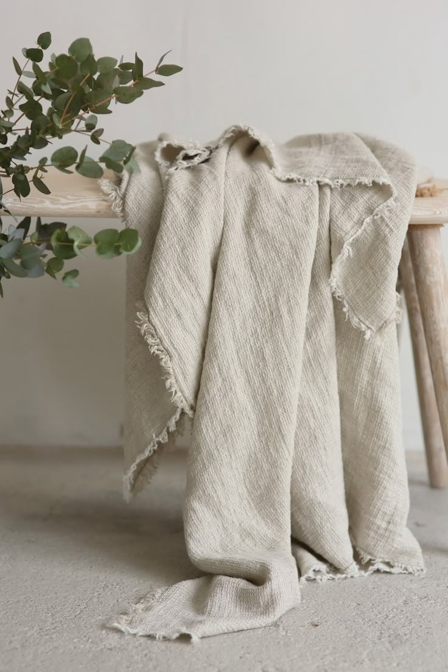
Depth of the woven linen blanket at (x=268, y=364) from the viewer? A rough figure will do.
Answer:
120 cm
